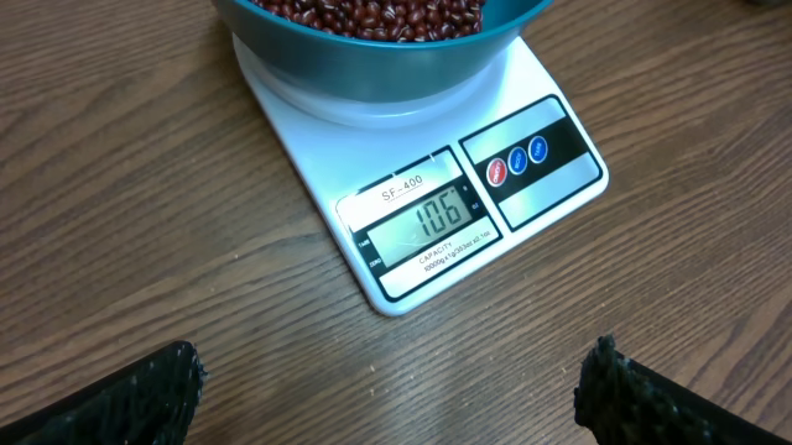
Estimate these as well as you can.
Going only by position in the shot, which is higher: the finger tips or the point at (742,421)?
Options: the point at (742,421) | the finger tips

the finger tips

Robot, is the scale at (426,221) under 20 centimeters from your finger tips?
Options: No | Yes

Yes

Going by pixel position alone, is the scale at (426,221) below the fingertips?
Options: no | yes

no

